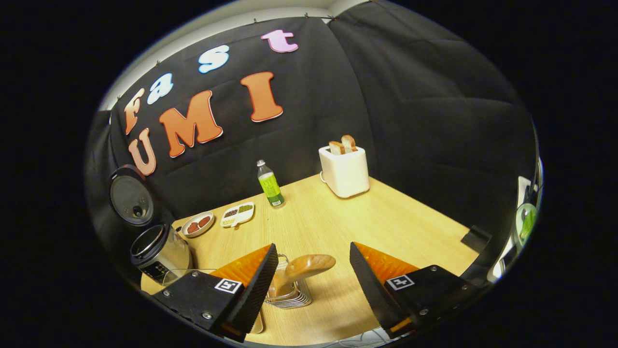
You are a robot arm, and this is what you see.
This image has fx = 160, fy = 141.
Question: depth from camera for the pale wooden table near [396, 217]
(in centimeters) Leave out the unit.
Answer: 34.6

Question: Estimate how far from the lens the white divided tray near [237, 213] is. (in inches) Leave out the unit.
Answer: 23.5

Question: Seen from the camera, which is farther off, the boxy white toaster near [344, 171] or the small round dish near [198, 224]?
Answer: small round dish

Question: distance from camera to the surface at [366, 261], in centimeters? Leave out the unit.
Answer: 10.2

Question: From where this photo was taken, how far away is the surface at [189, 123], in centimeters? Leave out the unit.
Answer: 58.7

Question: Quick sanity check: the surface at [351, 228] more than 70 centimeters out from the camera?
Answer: No.

